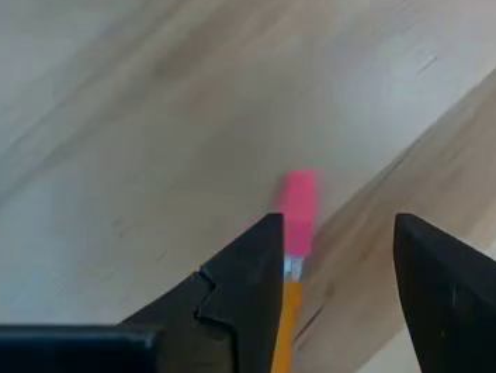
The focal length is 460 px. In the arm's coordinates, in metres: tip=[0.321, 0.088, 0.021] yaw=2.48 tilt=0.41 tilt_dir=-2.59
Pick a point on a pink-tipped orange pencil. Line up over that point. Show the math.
Pink-tipped orange pencil: at (299, 193)
Going straight down, the gripper lands at: (321, 222)
Offset right in the image ≈ -0.007 m
Offset up in the image ≈ 0.009 m
Image right, in the arm's axes = (cos(yaw), sin(yaw)) = (cos(2.48), sin(2.48)) = (-0.789, 0.614)
Image up, in the arm's axes = (-sin(yaw), cos(yaw)) = (-0.614, -0.789)
Move = offset right × image right + offset up × image up = -0.007 × (-0.789, 0.614) + 0.009 × (-0.614, -0.789) = (0.000, -0.011) m
Goal = tip + move = (0.321, 0.088) + (0.000, -0.011) = (0.321, 0.077) m
Length of the move = √(0.000² + (-0.011)²) = 0.011 m
Already lined up (within 0.02 m)? 0.011 < 0.02, so yes
